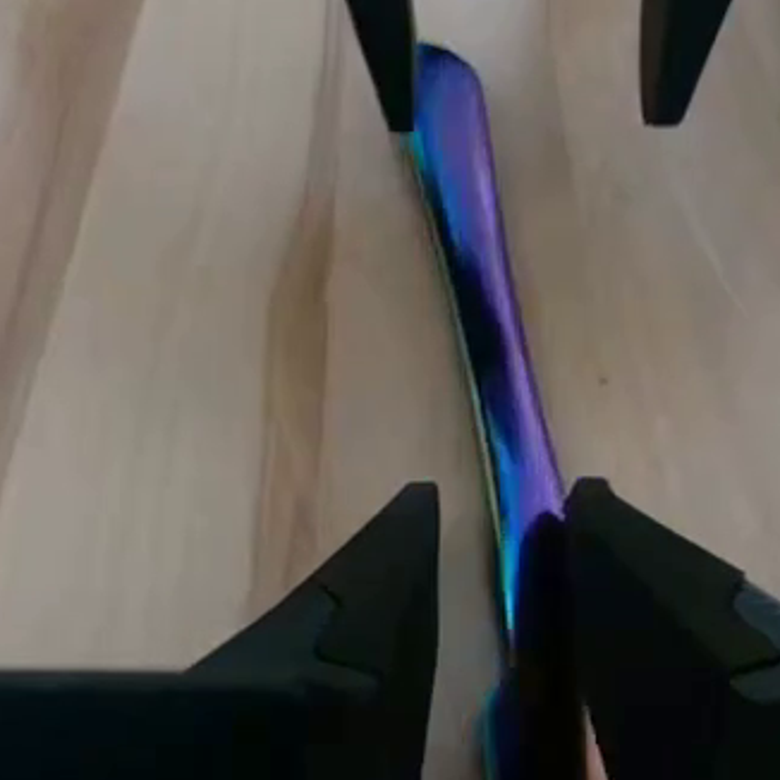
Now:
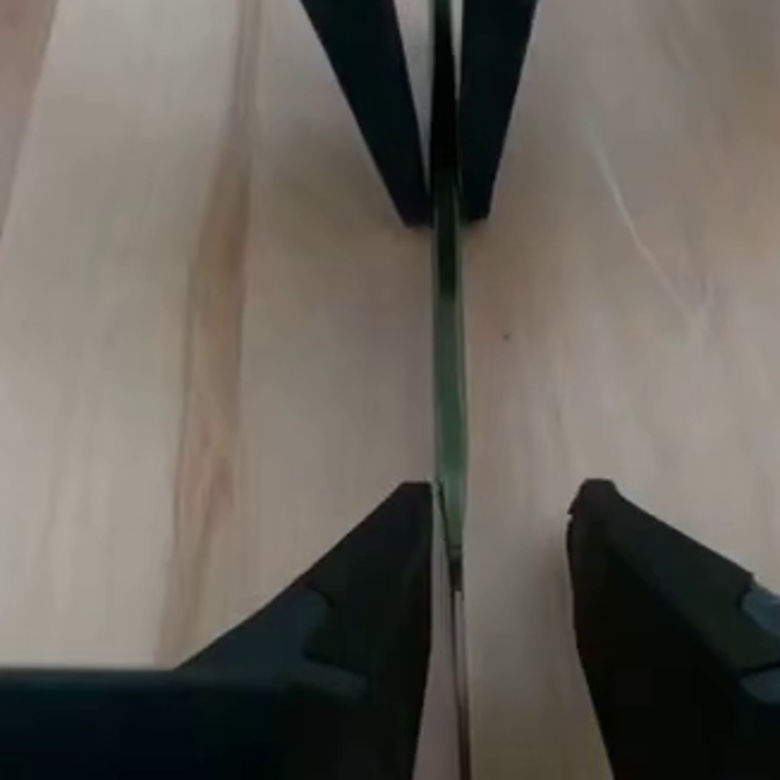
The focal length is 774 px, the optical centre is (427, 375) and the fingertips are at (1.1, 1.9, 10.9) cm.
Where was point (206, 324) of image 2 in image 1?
[288, 354]
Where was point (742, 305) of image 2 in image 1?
out of view
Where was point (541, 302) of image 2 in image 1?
[638, 350]
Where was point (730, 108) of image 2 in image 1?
out of view
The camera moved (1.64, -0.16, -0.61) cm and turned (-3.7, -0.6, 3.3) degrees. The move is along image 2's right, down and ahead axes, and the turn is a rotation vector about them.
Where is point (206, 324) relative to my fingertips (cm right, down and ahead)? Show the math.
In image 1: (288, 354)
Lens distortion: small
With the camera's turn undone = (288, 354) rotated by (3.7, 0.6, -3.3) degrees = (293, 312)
Parallax in x = 293 − 206 = 87 px
Pixels from centre = 293 − 427 = -134 px
Depth = (focal length × move right − pixels from centre × move ahead) ÷ parallax = (774 × 1.64 − (-134) × (-0.61)) ÷ 87 = (1269.36 − 81.74) ÷ 87 = 1187.62 ÷ 87 = 13.7 cm
Right of the camera = (x − centre x) × depth ÷ focal length = (206 − 427) × 13.7 ÷ 774 = -3.9 cm
Down from the camera = (y − centre y) × depth ÷ focal length = (324 − 375) × 13.7 ÷ 774 = -0.9 cm
From the fingertips = (right, down, depth) − fingertips = (-3.9, -0.9, 13.7) − (1.1, 1.9, 10.9) = (-5.0, -2.8, 2.8) cm
Between the fingers? no
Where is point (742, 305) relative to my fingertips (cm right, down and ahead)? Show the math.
In image 1: out of view, so can't triangulate
Depth by eye ≈ 13.5 cm
Right of the camera = (x − centre x) × depth ÷ focal length = (742 − 427) × 13.5 ÷ 774 = 5.5 cm
Down from the camera = (y − centre y) × depth ÷ focal length = (305 − 375) × 13.5 ÷ 774 = -1.2 cm
From the fingertips = (right, down, depth) − fingertips = (5.5, -1.2, 13.5) − (1.1, 1.9, 10.9) = (4.4, -3.1, 2.6) cm
Between the fingers? no
